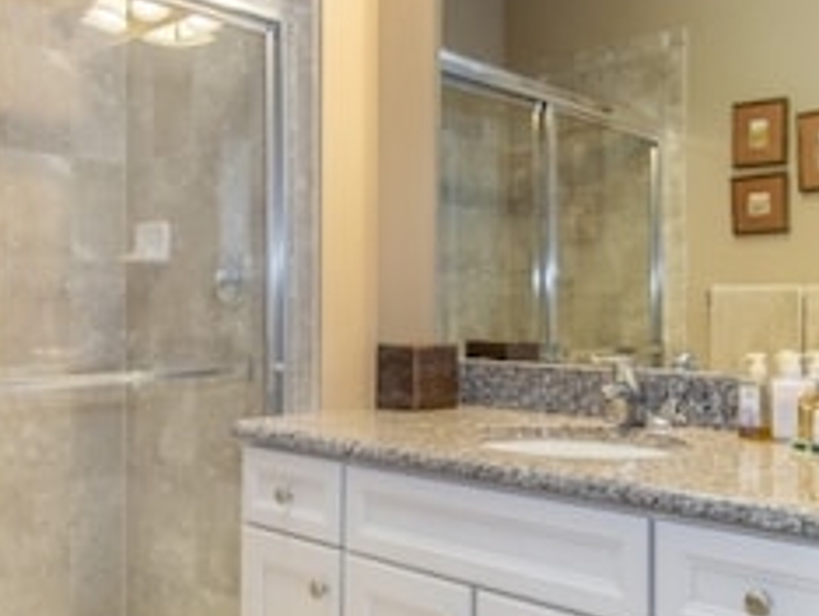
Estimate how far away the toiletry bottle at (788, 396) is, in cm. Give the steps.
Endpoints: (798, 350), (782, 443)
Actual size ≈ 16.2 cm
Apparent size = √((798 − 782)² + (443 − 350)²) = 94 px
Focal length ≈ 910 px
Depth = focal length × actual size / apparent size = 910 × 16.2 / 94 = 156.8 cm
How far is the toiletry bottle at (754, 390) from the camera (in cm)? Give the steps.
Endpoints: (752, 352), (753, 438)
Actual size ≈ 15.4 cm
Apparent size = √((753 − 752)² + (438 − 352)²) = 86 px
Depth = focal length × actual size / apparent size = 910 × 15.4 / 86 = 163.0 cm
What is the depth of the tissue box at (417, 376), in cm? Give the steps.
Endpoints: (374, 376), (460, 376)
Actual size ≈ 19.5 cm
Apparent size = 460 − 374 = 86 px
Depth = focal length × actual size / apparent size = 910 × 19.5 / 86 = 206.3 cm
